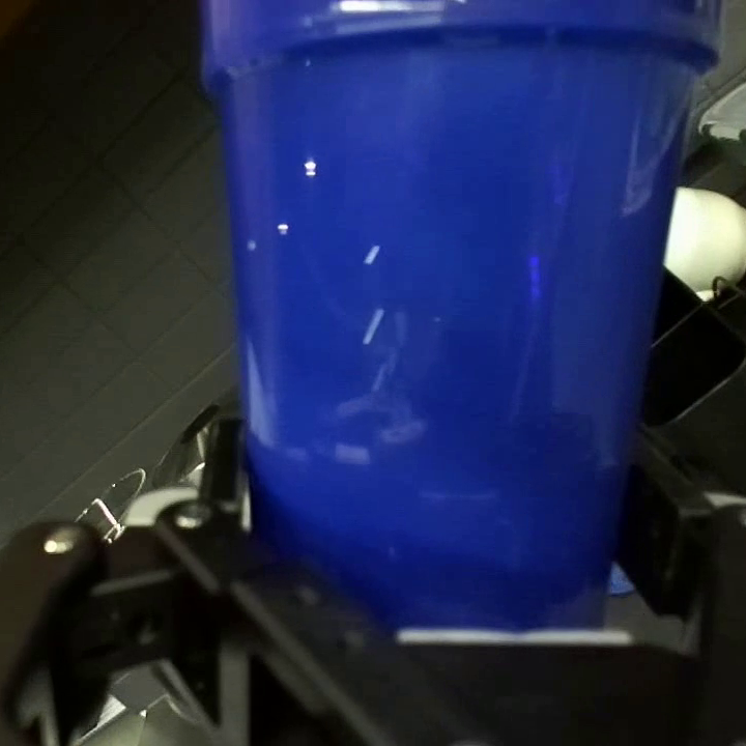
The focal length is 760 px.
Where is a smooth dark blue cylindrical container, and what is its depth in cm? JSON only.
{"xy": [452, 127], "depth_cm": 9.5}
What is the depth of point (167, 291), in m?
0.654
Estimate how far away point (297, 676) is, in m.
0.082
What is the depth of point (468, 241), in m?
0.101
